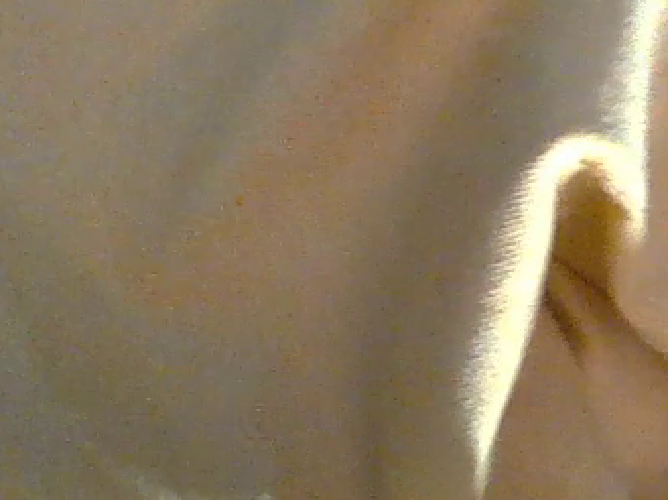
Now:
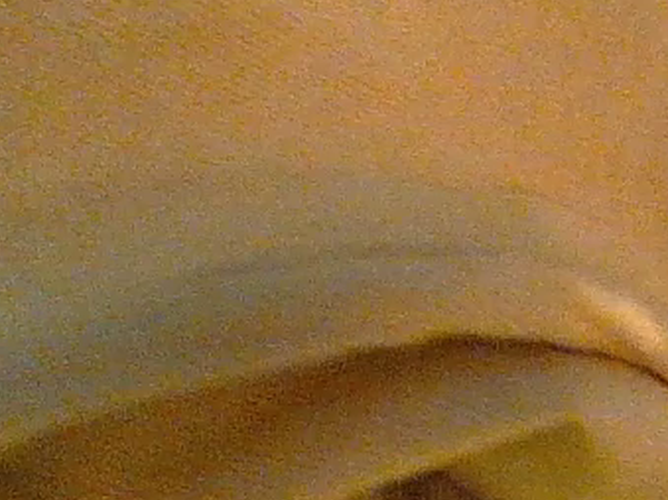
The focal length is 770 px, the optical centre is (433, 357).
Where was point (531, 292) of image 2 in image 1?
out of view
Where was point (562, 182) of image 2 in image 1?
out of view
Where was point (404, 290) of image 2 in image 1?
out of view
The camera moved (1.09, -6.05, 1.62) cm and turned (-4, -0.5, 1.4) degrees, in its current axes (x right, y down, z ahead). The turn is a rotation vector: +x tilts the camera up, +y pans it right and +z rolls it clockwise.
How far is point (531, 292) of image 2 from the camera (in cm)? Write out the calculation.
Same point in image 1: out of view, so can't triangulate
Depth by eye ≈ 6.5 cm
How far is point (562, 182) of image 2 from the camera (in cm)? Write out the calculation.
Same point in image 1: out of view, so can't triangulate
Depth by eye ≈ 7.2 cm
